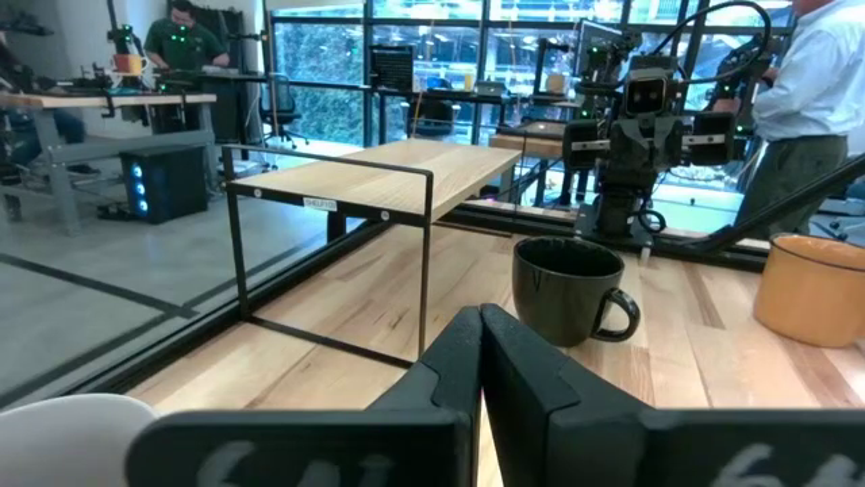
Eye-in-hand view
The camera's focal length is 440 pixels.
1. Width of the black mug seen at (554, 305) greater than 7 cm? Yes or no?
yes
